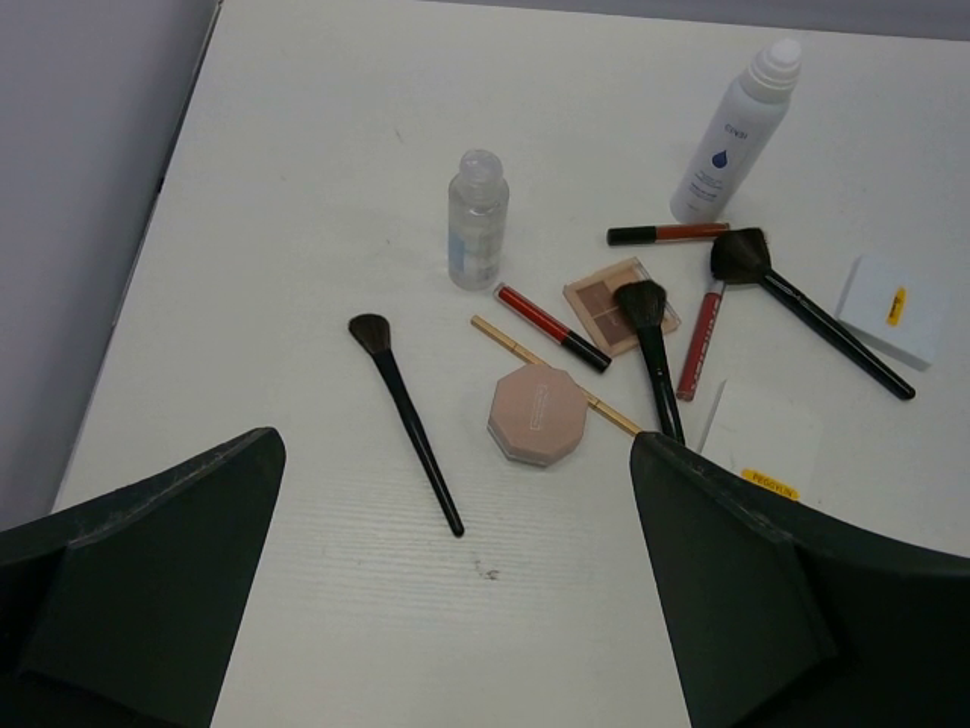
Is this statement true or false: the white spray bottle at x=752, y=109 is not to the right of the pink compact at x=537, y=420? false
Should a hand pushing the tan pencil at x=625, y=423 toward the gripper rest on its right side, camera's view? yes
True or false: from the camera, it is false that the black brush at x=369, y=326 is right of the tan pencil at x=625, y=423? true
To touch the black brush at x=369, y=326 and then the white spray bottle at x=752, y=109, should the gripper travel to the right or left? right
